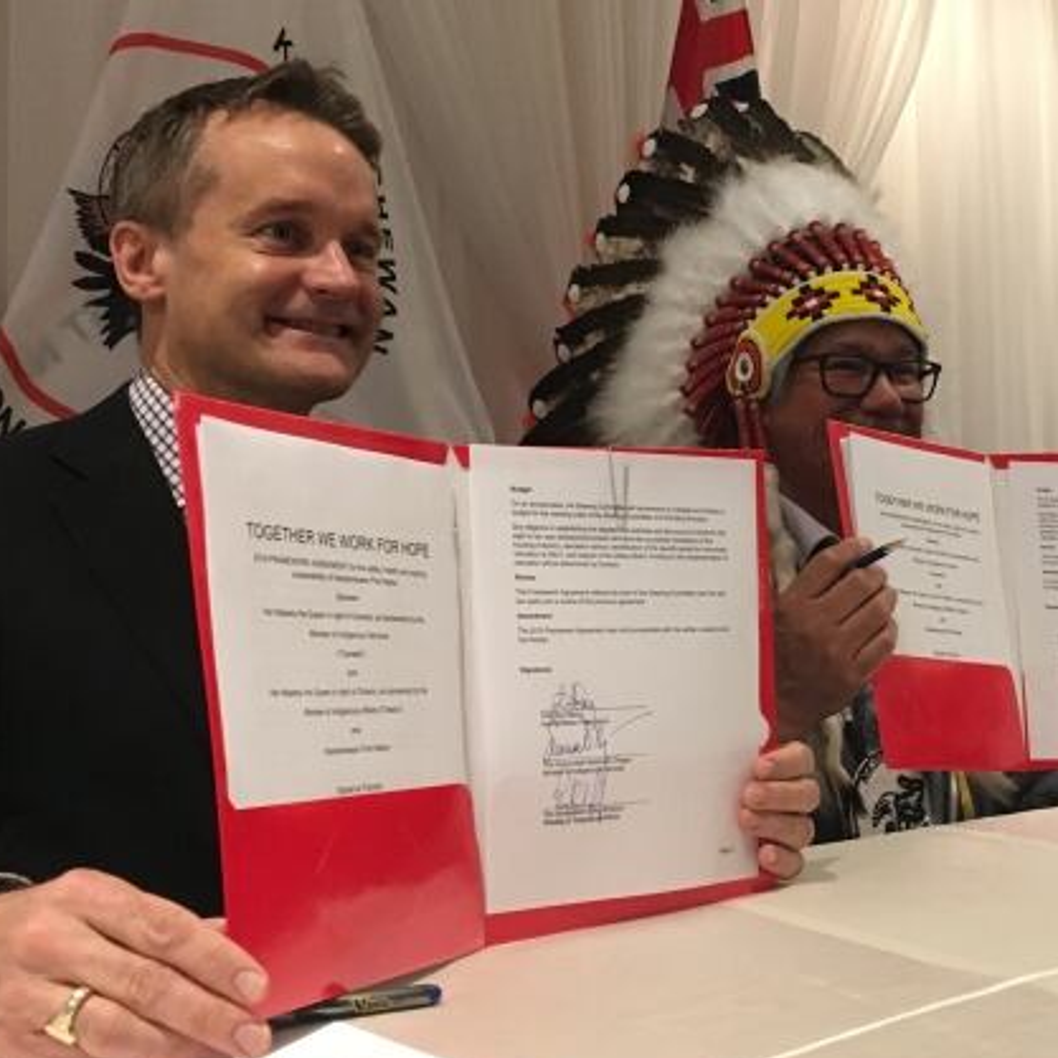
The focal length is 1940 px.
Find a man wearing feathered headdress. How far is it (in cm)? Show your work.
Position in the image: (770, 369)
Opposite edges: (648, 140), (983, 810)
Apparent size = √((983 − 648)² + (810 − 140)²) = 749 px
Real size ≈ 80.3 cm
Distance = focal length × real size / apparent size = 1940 × 80.3 / 749 = 208.0 cm
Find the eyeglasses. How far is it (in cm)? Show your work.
Position in the image: (868, 371)
Opposite edges: (795, 361), (937, 381)
Apparent size = √((937 − 795)² + (381 − 361)²) = 143 px
Real size ≈ 14.9 cm
Distance = focal length × real size / apparent size = 1940 × 14.9 / 143 = 202.1 cm
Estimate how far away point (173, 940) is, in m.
1.028
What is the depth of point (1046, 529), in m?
1.770
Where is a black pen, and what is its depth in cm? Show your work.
Position in the image: (369, 1003)
Opposite edges: (275, 1021), (442, 990)
Apparent size = √((442 − 275)² + (1021 − 990)²) = 170 px
Real size ≈ 10.1 cm
Distance = focal length × real size / apparent size = 1940 × 10.1 / 170 = 115.3 cm
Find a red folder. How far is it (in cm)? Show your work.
Position in the image: (333, 848)
Opposite edges: (247, 407), (369, 980)
Apparent size = √((369 − 247)² + (980 − 407)²) = 586 px
Real size ≈ 34.5 cm
Distance = focal length × real size / apparent size = 1940 × 34.5 / 586 = 114.2 cm
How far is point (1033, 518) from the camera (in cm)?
176.6
